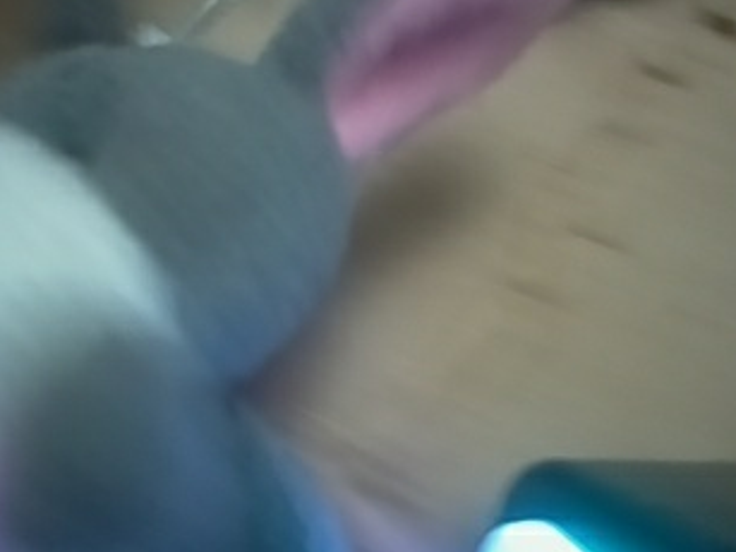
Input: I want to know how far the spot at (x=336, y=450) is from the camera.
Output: 8 cm
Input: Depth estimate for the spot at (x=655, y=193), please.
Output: 9 cm
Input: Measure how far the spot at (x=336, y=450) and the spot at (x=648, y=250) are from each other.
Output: 4 cm
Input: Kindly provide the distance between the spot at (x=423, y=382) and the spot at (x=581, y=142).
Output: 3 cm
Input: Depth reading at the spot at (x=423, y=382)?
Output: 8 cm
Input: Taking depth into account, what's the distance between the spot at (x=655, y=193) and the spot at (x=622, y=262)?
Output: 1 cm
